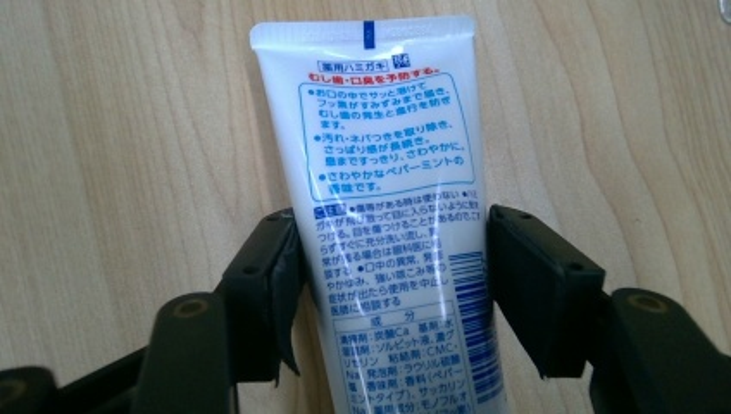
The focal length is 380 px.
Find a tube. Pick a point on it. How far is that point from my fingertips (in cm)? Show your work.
Where the fingertips would meet: at (394, 235), depth ≈ 11.2 cm
Tube: at (392, 225), depth ≈ 8.0 cm
Forward = object depth − fingertip depth = 8.0 − 11.2 = -3.2 cm
Right of the fingertips ≈ -0.3 cm
Down from the fingertips ≈ -0.5 cm
Straight-line distance = √(forward² + right² + down²) = √((-3.2)² + (-0.3)² + (-0.5)²) = 3.3 cm
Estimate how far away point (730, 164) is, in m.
0.119
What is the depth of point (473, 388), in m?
0.078
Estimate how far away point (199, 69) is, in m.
0.107
